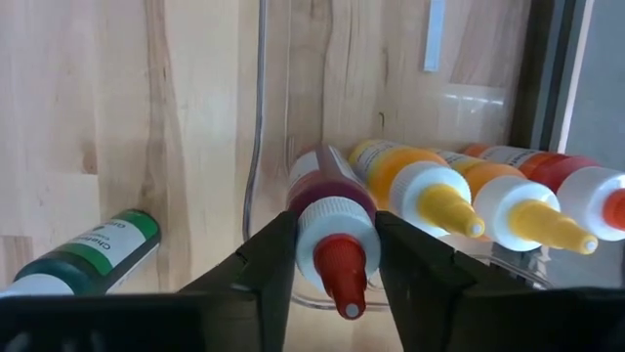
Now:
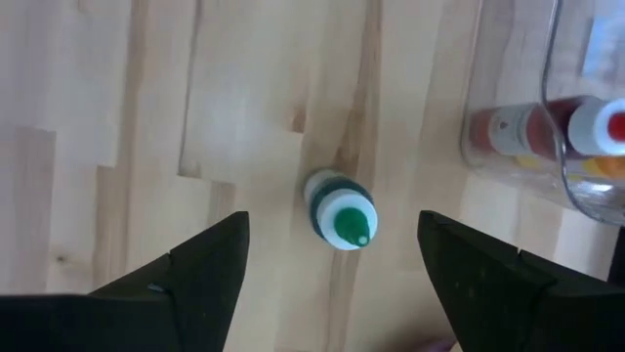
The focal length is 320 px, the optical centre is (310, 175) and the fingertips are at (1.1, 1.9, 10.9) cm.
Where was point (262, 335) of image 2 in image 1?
out of view
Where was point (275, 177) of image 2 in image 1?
[76, 224]
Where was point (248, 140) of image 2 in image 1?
[35, 188]
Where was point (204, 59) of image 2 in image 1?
out of view
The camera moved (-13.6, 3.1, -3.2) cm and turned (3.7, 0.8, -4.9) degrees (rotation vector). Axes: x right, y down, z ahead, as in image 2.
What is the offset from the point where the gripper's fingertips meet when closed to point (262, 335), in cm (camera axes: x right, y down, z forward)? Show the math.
In image 1: out of view, so can't triangulate
Depth by eye: about 25.0 cm
Right of the camera = (x - centre x) * depth / focal length = (262 - 310) * 25.0 / 320 = -3.8 cm
Down from the camera = (y - centre y) * depth / focal length = (335 - 175) * 25.0 / 320 = 12.5 cm
From the fingertips = (right, down, depth) - fingertips = (-3.8, 12.5, 25.0) - (1.1, 1.9, 10.9) = (-4.9, 10.6, 14.1) cm
If I closed now, would that point be between the fingertips? no
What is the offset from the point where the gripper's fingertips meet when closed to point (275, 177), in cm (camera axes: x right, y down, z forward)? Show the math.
In image 1: (76, 224)
Lens distortion: small
With the camera's turn undone = (76, 224) rotated by (-3.7, -0.8, 4.9) degrees = (62, 225)
Parallax in x = 62 - 275 = -213 px
Pixels from centre = 62 - 310 = -248 px
Depth = (focal length * move right - pixels from centre * move ahead) / parallax = (320 * (-13.6) - (-248) * (-3.2)) / (-213) = (-4352 - 793.6) / (-213) = -5145.6 / (-213) = 24.2 cm
Right of the camera = (x - centre x) * depth / focal length = (275 - 310) * 24.2 / 320 = -2.6 cm
Down from the camera = (y - centre y) * depth / focal length = (177 - 175) * 24.2 / 320 = 0.2 cm
From the fingertips = (right, down, depth) - fingertips = (-2.6, 0.2, 24.2) - (1.1, 1.9, 10.9) = (-3.7, -1.7, 13.3) cm
If I closed now, would that point be between the fingertips? no
